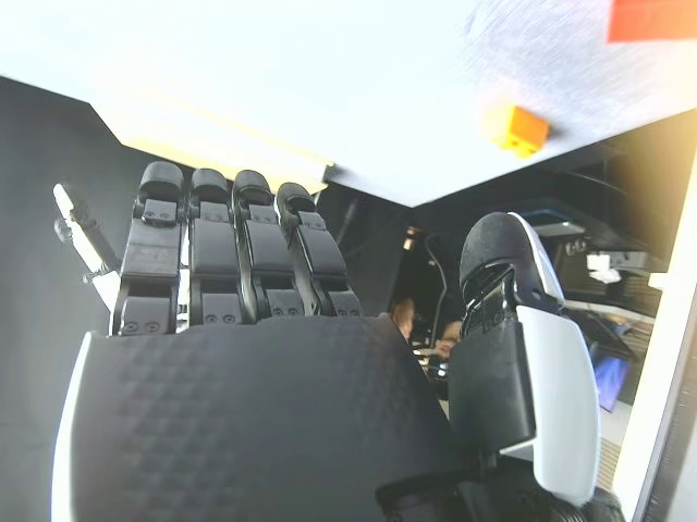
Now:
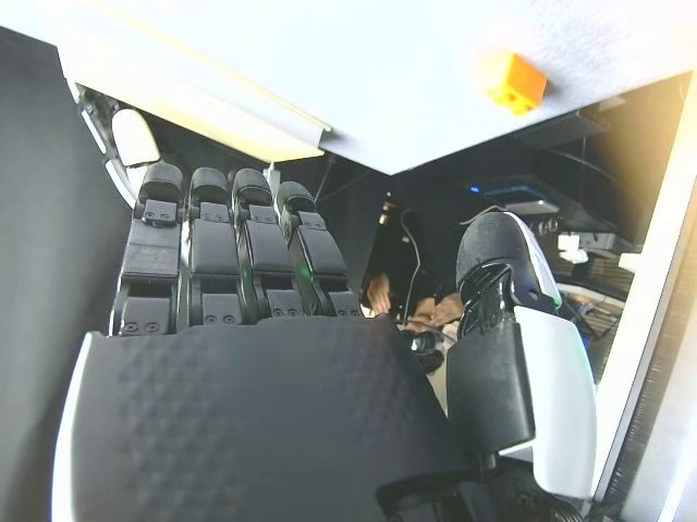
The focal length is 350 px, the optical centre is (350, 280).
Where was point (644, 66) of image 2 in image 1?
[636, 111]
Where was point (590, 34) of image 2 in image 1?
[582, 88]
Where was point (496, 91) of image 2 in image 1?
[499, 139]
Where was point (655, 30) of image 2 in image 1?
[640, 83]
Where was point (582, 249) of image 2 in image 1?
[613, 268]
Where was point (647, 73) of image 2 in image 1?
[640, 117]
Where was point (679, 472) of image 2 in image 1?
out of view
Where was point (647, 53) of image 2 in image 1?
[636, 101]
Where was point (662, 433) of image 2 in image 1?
out of view
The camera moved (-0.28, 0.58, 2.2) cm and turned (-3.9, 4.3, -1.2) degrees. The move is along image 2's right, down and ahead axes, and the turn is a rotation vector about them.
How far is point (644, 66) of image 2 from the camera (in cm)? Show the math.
Same point in image 1: (636, 111)
Lens distortion: too large to triangulate
Depth ≈ 16.4 cm
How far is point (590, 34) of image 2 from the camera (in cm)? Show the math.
Same point in image 1: (582, 88)
Lens distortion: too large to triangulate
Depth ≈ 15.6 cm
